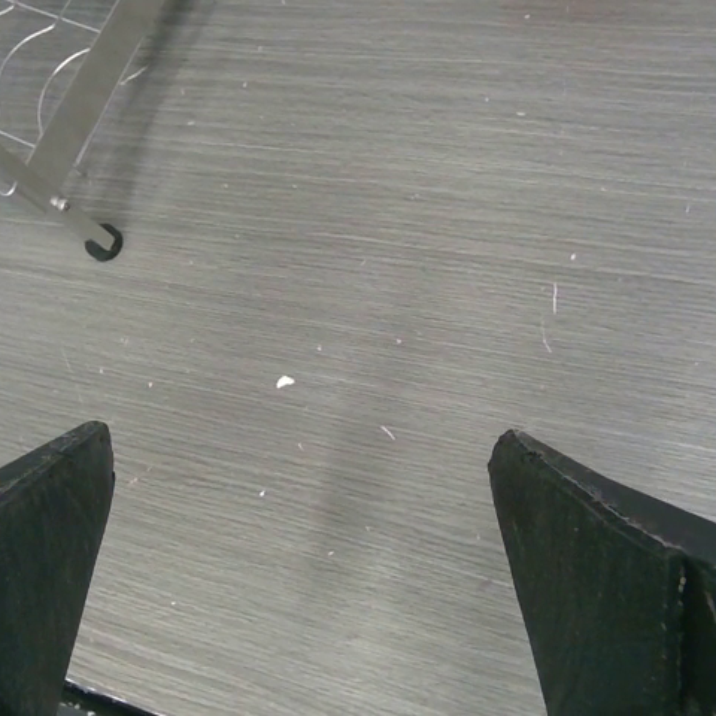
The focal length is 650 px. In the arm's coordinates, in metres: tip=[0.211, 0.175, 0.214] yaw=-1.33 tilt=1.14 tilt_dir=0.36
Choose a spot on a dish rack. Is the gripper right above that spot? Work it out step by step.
Dish rack: pixel (29, 67)
Where the gripper would land: (399, 493)
Offset right in the picture ≈ -0.251 m
Offset up in the picture ≈ 0.298 m
Picture right, in the arm's axes = (cos(yaw), sin(yaw)) = (cos(-1.33), sin(-1.33)) = (0.238, -0.971)
Picture up, in the arm's axes = (-sin(yaw), cos(yaw)) = (0.971, 0.238)
Move = offset right * picture right + offset up * picture up = -0.251 * (0.238, -0.971) + 0.298 * (0.971, 0.238) = (0.230, 0.315) m
Target = tip + move = (0.211, 0.175) + (0.230, 0.315) = (0.441, 0.490) m
Distance to move = sqrt(0.230^2 + 0.315^2) = 0.390 m
Lined up (within 0.02 m)? 0.390 >= 0.02, so no
